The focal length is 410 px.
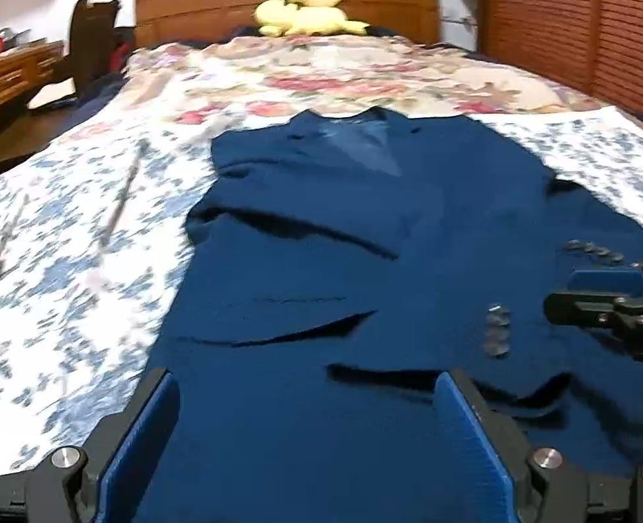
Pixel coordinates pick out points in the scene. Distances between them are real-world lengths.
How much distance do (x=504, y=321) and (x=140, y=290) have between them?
0.27 m

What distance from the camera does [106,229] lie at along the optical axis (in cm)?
35.3

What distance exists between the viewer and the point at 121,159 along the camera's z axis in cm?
53.4

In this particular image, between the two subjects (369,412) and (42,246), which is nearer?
(369,412)

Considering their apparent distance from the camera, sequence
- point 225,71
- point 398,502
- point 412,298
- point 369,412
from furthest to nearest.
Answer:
point 225,71, point 412,298, point 369,412, point 398,502

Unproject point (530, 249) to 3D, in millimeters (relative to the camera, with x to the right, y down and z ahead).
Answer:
(178, -11, 316)

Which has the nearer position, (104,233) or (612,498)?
(612,498)

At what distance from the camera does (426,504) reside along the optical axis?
15.0 cm

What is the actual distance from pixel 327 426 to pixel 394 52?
4.883 feet

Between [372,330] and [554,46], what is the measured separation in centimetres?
135.5

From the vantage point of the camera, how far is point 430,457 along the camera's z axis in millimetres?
172

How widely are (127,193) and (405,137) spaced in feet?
1.27

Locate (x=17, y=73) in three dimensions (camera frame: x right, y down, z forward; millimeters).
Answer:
(-1162, -743, 1130)

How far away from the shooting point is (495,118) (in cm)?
70.0

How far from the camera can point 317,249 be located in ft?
1.04

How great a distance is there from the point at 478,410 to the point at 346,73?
1169 millimetres

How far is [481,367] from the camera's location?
212mm

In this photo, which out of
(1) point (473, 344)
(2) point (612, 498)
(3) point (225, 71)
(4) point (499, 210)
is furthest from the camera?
(3) point (225, 71)

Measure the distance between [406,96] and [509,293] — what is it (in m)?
0.69

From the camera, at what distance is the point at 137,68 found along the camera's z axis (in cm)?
122.9

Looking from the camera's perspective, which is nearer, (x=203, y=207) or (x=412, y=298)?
(x=412, y=298)

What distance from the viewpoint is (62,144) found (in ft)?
2.13

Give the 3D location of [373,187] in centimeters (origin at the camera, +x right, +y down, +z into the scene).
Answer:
(5.3, -7.5, 40.7)
